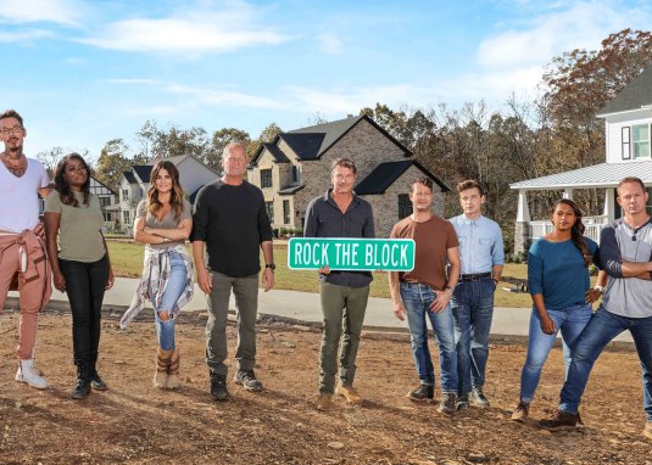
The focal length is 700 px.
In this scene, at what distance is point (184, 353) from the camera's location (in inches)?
327

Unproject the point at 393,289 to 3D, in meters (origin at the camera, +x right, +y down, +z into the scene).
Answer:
(0.58, 0.49, 6.02)

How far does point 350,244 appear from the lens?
5768mm

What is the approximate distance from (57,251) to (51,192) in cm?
53

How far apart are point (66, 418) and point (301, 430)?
1.91 metres

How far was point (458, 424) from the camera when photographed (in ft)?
18.5

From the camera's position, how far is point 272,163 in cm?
4525

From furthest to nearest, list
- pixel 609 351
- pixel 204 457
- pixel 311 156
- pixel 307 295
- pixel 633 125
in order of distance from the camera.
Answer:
pixel 311 156 > pixel 633 125 > pixel 307 295 > pixel 609 351 > pixel 204 457

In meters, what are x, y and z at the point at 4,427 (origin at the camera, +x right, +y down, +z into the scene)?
(-2.47, 1.50, 5.31)

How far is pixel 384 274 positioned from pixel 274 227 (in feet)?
81.9

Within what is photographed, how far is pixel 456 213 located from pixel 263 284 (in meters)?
34.7

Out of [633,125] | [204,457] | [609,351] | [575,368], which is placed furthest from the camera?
[633,125]

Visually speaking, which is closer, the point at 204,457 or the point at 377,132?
the point at 204,457

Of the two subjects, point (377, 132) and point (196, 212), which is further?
point (377, 132)

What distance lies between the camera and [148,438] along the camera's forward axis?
16.8 ft

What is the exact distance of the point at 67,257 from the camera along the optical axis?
6.19 m

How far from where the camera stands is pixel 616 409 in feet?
20.3

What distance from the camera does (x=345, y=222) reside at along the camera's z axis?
19.5 ft

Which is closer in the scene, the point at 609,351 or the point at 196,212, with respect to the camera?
the point at 196,212

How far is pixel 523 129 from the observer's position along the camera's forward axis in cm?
4539

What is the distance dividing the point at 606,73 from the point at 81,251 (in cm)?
4296

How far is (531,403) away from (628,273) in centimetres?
175

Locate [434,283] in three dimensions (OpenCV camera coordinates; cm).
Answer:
(92, 43, 594)
